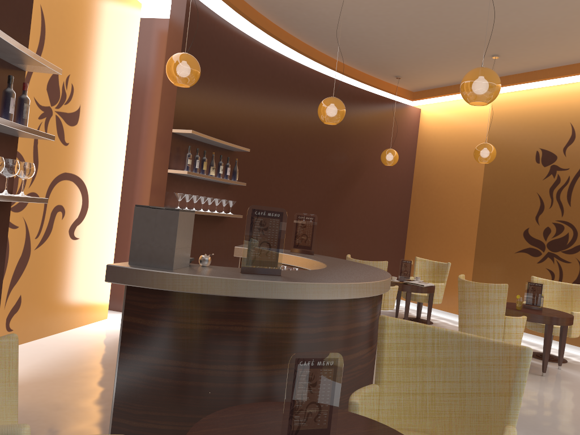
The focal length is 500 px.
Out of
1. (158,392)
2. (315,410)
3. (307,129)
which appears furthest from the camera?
(307,129)

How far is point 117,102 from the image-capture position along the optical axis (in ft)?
18.9

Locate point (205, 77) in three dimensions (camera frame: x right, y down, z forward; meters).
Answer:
(-1.01, -1.66, 5.99)

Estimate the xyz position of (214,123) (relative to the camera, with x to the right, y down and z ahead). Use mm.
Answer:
(-935, -1175, 6256)

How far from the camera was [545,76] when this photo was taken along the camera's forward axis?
7283 millimetres

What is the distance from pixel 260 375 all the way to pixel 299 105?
18.1 feet

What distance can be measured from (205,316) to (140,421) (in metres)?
0.67

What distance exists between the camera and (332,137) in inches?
328

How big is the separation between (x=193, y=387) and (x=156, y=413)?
0.81 feet

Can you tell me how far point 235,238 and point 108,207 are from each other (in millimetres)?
1772

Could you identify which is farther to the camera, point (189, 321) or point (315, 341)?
point (315, 341)

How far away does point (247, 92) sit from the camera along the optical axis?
679 cm

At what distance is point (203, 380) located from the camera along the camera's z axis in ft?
9.09

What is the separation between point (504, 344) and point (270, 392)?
1306mm

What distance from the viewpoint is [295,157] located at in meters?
7.76

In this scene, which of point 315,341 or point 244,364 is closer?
point 244,364

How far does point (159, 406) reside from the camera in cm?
275

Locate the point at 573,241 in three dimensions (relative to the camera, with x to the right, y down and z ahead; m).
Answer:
(4.06, 0.34, 7.19)

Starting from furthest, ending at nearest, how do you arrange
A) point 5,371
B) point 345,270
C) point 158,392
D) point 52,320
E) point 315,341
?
point 52,320 > point 345,270 > point 315,341 > point 158,392 > point 5,371

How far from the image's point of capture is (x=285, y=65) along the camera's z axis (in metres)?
7.40

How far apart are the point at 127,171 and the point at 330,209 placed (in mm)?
3424

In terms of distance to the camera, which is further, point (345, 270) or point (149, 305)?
point (345, 270)

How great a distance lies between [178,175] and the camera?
225 inches
